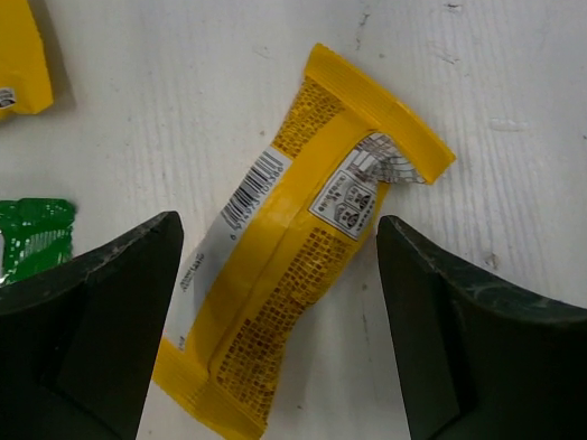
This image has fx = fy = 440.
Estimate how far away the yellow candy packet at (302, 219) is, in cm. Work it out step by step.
True size ≈ 13.1 cm
Edge pixels: (176, 400), (390, 94)
Apparent size = √((390 - 176)² + (400 - 94)²) = 373 px
Distance = focal length × true size / apparent size = 440 × 13.1 / 373 = 15.5 cm
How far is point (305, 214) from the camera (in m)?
0.145
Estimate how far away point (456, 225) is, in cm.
16.5
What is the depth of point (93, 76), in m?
0.191
